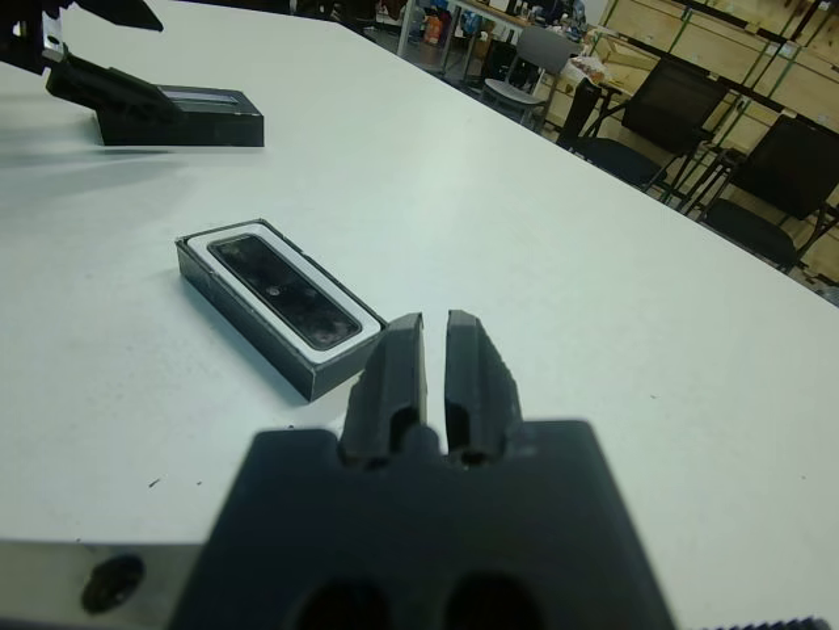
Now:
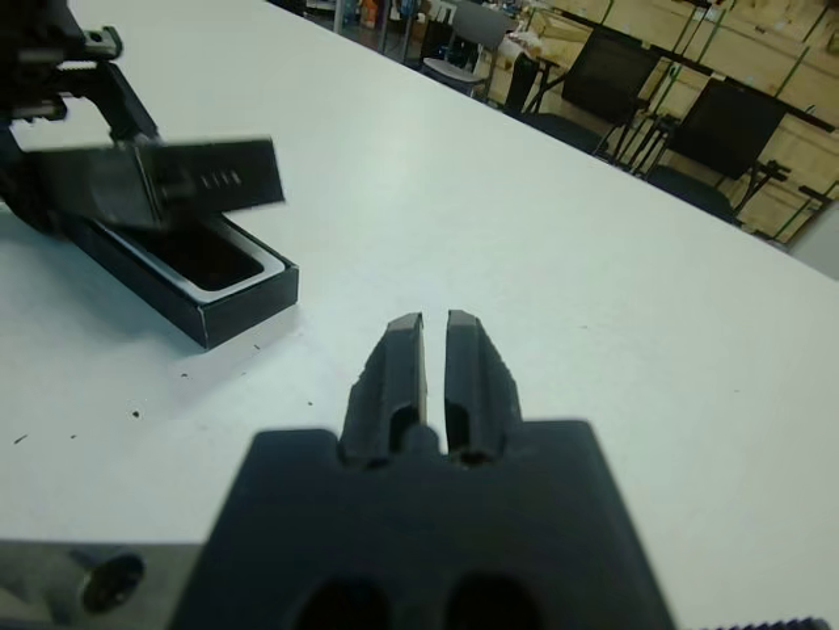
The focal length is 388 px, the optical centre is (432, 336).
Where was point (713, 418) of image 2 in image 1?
[782, 507]
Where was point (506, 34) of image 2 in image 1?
[570, 58]
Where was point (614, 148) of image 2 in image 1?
[672, 179]
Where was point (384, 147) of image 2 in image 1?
[458, 189]
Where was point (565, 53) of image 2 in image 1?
[629, 80]
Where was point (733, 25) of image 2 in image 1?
[808, 63]
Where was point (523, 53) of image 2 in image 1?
[586, 78]
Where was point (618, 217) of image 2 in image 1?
[686, 271]
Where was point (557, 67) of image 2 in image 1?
[620, 94]
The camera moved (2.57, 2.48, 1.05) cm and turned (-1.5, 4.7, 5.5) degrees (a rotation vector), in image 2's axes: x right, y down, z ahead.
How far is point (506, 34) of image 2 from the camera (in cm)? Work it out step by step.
In image 1: (570, 58)
Lens distortion: small
With the camera's turn undone = (570, 58) rotated by (1.5, -4.7, -5.5) degrees = (510, 38)
Shift in x = 510 − 506 = 4 px, too small to triangulate
Estimated depth ≈ 237.9 cm
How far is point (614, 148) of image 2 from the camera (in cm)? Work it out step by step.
In image 1: (672, 179)
Lens distortion: small
With the camera's turn undone = (672, 179) rotated by (1.5, -4.7, -5.5) degrees = (617, 154)
Shift in y = 154 − 148 = 6 px, too small to triangulate
Estimated depth ≈ 233.3 cm
